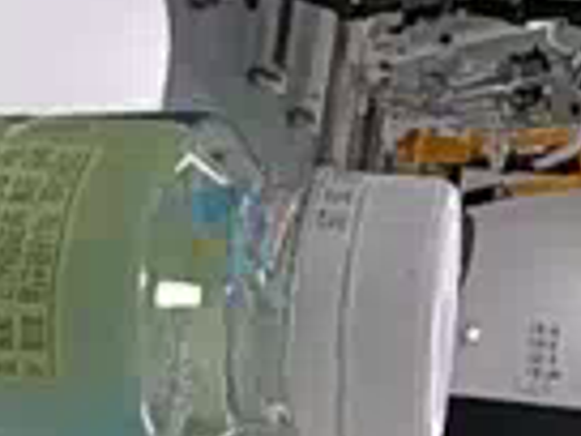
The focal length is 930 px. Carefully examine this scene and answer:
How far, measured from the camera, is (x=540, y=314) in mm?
7400

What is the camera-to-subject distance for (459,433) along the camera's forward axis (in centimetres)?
741.9

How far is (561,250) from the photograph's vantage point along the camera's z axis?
7.436 meters

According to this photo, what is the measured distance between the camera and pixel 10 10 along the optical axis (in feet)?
1.154

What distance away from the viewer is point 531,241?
749.5 cm

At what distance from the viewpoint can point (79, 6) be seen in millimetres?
401
